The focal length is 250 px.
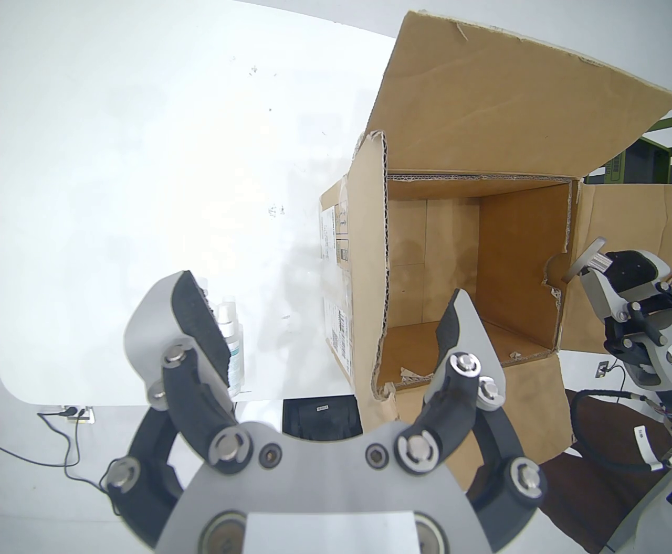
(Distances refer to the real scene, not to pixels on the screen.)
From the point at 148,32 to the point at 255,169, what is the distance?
22.4cm

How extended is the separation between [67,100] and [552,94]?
0.544 metres

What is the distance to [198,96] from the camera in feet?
1.072

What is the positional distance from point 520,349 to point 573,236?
6.79 inches

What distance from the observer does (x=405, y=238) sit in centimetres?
44.6

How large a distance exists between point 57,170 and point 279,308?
35.4 cm

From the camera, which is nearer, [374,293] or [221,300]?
[374,293]

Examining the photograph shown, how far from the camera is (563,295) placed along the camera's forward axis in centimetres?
33.8

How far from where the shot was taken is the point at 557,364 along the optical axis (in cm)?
33.6

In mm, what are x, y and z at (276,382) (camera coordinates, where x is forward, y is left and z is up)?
(425, 86, -176)

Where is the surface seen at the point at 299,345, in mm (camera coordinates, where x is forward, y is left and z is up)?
(423, 46, -112)

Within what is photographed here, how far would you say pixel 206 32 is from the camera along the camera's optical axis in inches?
12.43

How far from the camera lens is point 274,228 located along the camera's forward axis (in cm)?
38.0

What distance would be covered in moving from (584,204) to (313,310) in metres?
0.412

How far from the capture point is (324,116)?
1.211ft

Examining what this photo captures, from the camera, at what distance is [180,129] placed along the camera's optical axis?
0.329m

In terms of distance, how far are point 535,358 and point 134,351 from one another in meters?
0.448

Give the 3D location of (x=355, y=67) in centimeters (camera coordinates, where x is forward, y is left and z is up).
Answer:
(36.8, -4.3, 32.3)

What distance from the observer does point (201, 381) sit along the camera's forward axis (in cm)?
7.6

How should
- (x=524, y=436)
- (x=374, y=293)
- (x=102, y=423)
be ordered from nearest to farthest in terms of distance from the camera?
(x=374, y=293) → (x=524, y=436) → (x=102, y=423)

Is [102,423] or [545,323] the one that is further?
[102,423]

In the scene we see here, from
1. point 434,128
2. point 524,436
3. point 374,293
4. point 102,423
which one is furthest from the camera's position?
point 102,423

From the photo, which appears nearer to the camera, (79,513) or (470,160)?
(470,160)
